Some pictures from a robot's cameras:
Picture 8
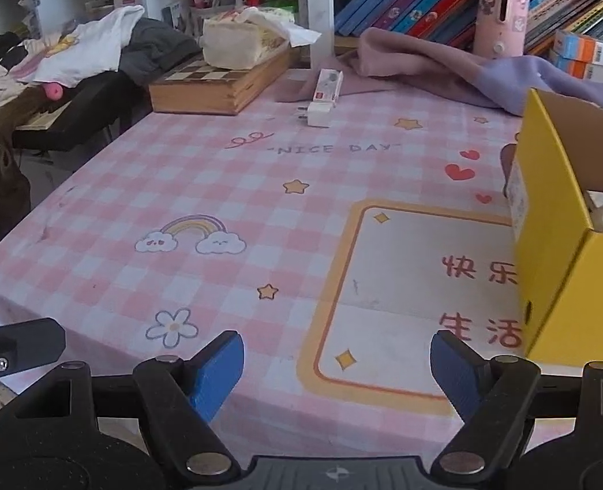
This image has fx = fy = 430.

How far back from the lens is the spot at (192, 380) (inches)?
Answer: 3.7
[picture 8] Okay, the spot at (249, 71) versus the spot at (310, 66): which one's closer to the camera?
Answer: spot at (249, 71)
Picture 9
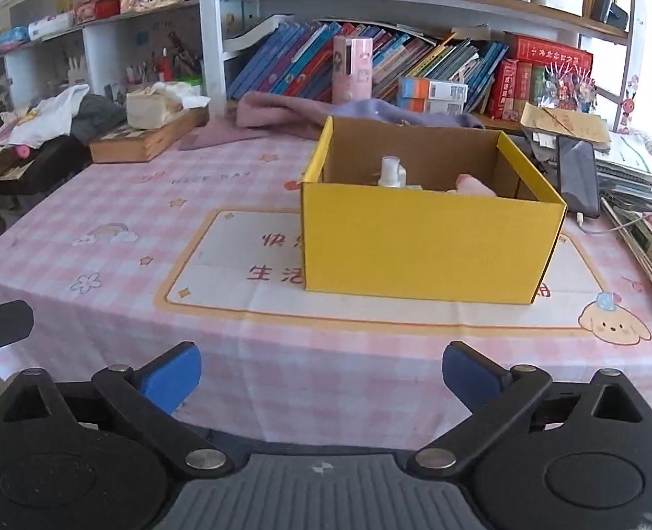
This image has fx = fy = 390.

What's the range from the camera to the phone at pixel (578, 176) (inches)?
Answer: 21.1
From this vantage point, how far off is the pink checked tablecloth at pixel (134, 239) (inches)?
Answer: 18.2
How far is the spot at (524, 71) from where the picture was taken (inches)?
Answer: 30.1
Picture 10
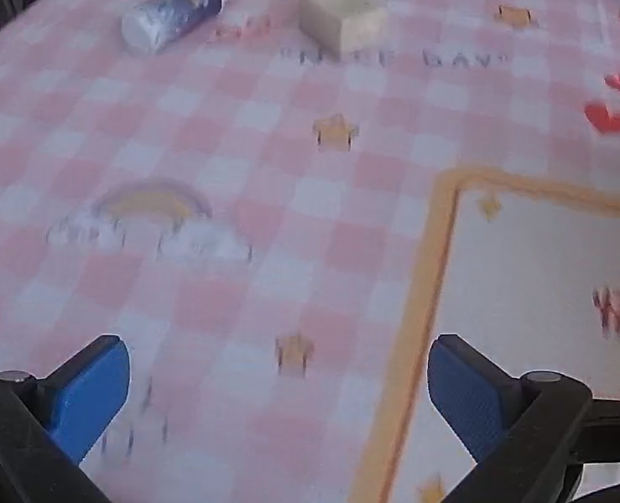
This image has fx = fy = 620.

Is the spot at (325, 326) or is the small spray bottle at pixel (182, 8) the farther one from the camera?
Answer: small spray bottle at pixel (182, 8)
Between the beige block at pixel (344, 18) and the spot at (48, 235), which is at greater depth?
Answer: beige block at pixel (344, 18)
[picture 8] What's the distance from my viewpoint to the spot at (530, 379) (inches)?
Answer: 3.0
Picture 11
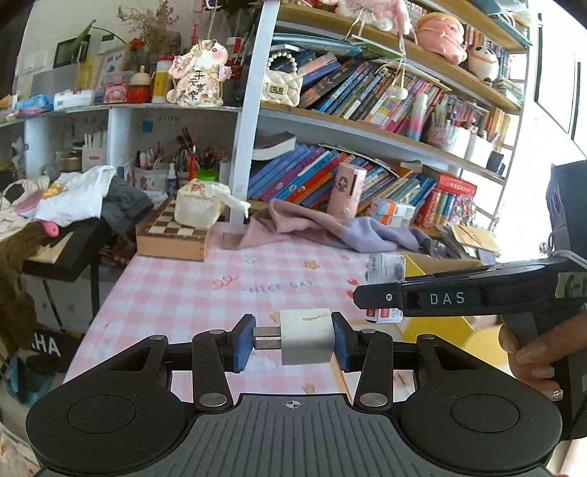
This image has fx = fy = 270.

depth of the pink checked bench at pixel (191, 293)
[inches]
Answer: 17.5
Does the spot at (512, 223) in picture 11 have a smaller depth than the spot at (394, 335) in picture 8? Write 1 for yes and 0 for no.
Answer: 0
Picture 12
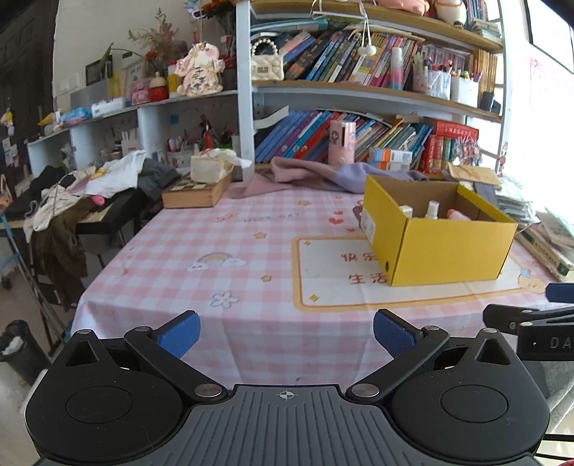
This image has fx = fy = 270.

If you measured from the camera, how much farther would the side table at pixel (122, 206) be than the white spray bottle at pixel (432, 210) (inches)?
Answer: 10.5
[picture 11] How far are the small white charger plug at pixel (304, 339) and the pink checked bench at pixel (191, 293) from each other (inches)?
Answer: 14.7
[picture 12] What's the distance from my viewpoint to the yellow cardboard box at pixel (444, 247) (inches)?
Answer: 14.0
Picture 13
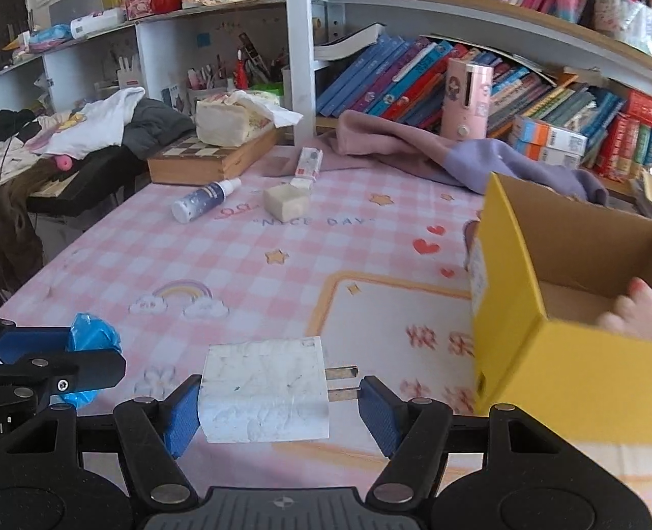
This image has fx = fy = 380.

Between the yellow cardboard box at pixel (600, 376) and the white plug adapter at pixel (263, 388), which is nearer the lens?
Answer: white plug adapter
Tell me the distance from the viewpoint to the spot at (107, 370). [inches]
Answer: 5.4
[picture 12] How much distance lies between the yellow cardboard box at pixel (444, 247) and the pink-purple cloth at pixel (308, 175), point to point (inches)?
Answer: 19.6
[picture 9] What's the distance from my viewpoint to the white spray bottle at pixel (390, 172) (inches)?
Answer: 14.2
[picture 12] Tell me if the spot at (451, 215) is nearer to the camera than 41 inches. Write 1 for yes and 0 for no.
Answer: 1
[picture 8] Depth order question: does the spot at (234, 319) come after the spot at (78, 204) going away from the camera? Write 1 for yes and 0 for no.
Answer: 0
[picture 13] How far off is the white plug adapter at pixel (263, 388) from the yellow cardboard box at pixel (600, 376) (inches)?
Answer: 8.5
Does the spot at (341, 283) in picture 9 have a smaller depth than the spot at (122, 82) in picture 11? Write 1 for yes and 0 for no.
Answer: 1
